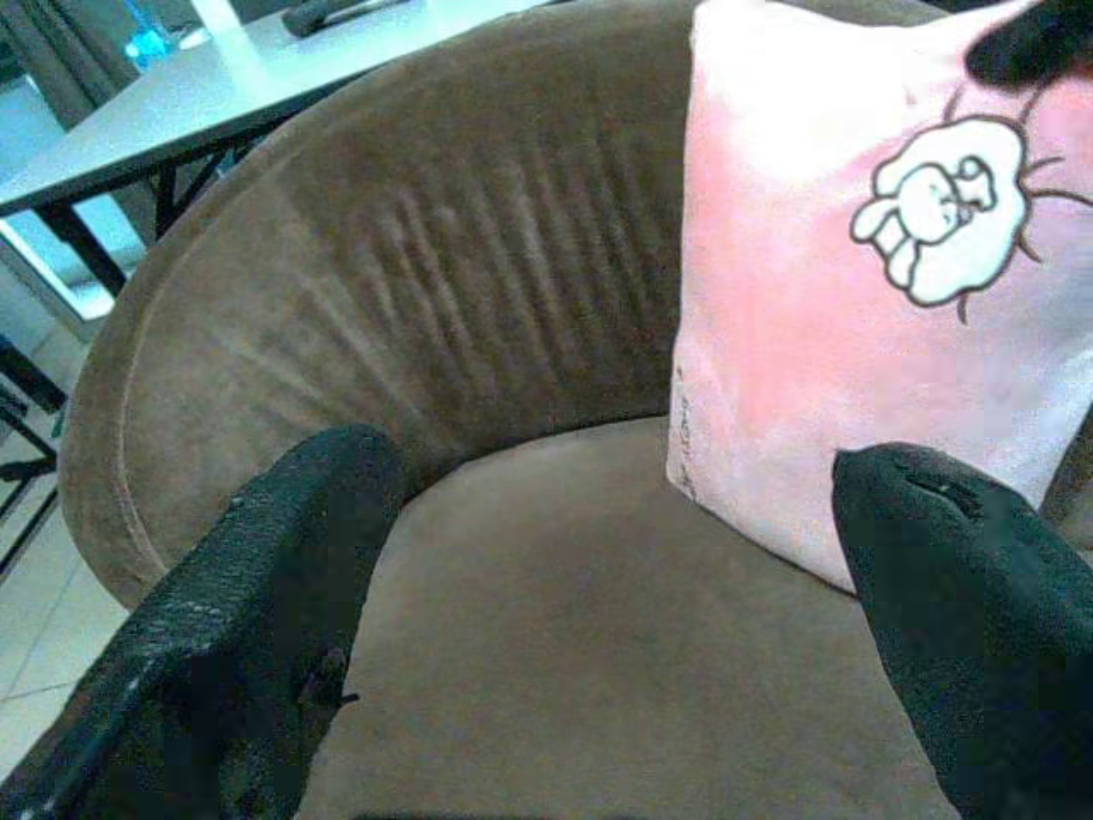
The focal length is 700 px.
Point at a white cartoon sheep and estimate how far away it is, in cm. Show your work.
Position in the image: (943, 202)
Edges: (917, 135), (1039, 261)
Apparent size = √((1039 - 917)² + (261 - 135)²) = 175 px
True size ≈ 8.5 cm
Depth = focal length × true size / apparent size = 700 × 8.5 / 175 = 34.0 cm
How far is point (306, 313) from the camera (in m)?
0.642
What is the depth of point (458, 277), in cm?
65.5
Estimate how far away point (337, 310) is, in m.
0.651
